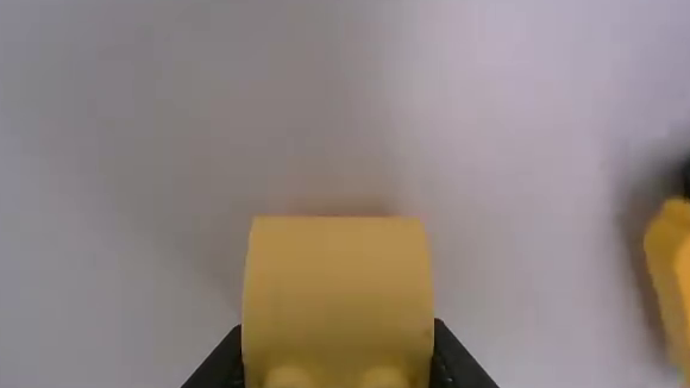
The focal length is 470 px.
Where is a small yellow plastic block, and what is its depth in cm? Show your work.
Location: (339, 293)
Edge pixels: (243, 338), (432, 338)
Span in pixels = 432 − 243 = 189 px
Real span ≈ 3.2 cm
Depth = focal length × real span / span in pixels = 470 × 3.2 / 189 = 8.0 cm
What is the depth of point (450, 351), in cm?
7.7
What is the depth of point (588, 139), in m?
0.10
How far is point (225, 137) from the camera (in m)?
0.10
